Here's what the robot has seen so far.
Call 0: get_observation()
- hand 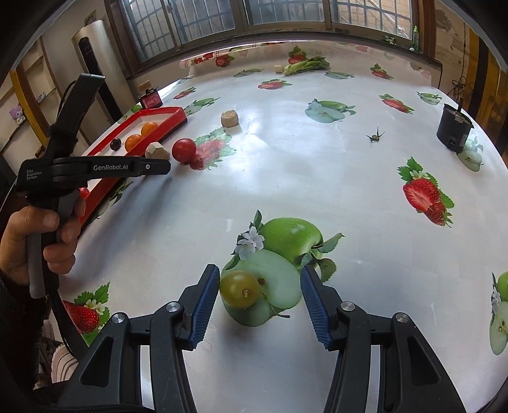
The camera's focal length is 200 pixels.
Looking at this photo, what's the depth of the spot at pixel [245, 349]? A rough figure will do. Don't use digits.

eleven centimetres

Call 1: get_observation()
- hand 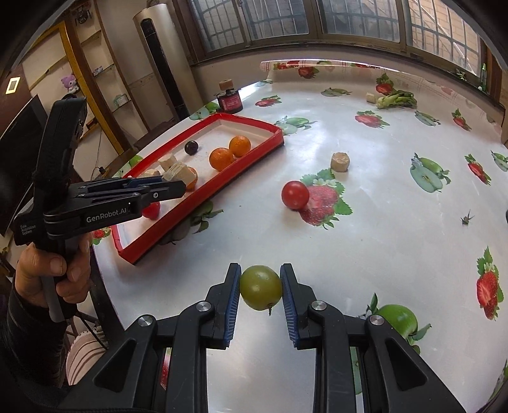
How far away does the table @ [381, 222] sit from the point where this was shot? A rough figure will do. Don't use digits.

eighteen centimetres

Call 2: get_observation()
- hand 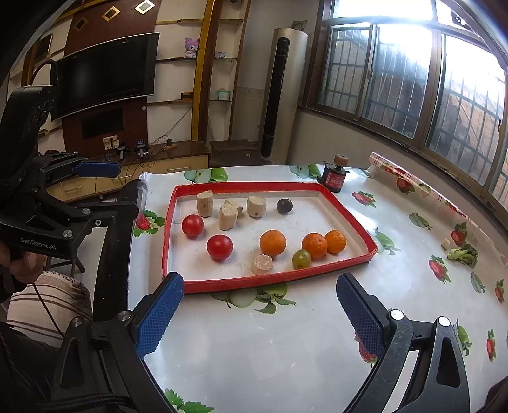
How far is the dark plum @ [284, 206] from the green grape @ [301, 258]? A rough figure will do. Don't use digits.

twelve centimetres

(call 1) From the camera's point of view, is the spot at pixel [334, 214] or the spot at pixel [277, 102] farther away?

the spot at pixel [277, 102]

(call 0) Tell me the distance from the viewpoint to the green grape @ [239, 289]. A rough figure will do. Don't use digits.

eleven centimetres

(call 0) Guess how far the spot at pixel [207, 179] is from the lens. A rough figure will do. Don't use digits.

twenty centimetres

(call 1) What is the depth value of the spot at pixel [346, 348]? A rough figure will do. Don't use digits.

five centimetres

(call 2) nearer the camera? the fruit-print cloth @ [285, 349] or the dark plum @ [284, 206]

the fruit-print cloth

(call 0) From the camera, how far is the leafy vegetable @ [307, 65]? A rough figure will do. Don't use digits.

forty centimetres

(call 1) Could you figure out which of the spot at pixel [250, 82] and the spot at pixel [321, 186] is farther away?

the spot at pixel [250, 82]

